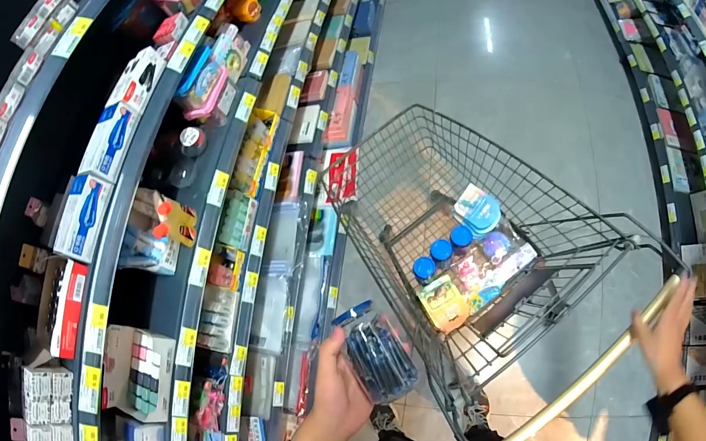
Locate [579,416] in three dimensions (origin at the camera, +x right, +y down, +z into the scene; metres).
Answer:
(0.899, 0.757, 1.072)

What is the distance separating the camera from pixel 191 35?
668 millimetres

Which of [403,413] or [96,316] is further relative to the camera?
[403,413]

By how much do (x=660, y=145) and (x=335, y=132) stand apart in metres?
1.472

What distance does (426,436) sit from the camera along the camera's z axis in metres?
1.258

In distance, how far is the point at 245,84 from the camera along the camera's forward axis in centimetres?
88.7

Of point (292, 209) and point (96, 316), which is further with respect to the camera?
point (292, 209)

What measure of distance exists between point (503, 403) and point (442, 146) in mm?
960

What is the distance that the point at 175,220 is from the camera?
725 mm

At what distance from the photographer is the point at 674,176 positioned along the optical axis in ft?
3.531

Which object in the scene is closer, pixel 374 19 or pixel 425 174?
pixel 425 174

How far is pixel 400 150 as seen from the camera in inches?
43.24

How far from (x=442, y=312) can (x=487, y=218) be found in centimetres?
30.4

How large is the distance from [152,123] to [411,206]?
79.7 cm

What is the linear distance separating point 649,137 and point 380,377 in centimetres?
168.9

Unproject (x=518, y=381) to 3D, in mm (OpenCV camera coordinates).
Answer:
(624, 596, 1163)

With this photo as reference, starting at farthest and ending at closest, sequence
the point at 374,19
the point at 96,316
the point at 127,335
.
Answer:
1. the point at 374,19
2. the point at 127,335
3. the point at 96,316

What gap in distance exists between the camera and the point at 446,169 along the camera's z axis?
1133 millimetres

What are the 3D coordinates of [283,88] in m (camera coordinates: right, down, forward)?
(-0.222, -0.425, 1.091)

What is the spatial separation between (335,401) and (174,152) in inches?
28.20

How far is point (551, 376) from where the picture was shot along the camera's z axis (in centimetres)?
115.4

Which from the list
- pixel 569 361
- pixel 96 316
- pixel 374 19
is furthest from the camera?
pixel 374 19

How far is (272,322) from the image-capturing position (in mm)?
1105
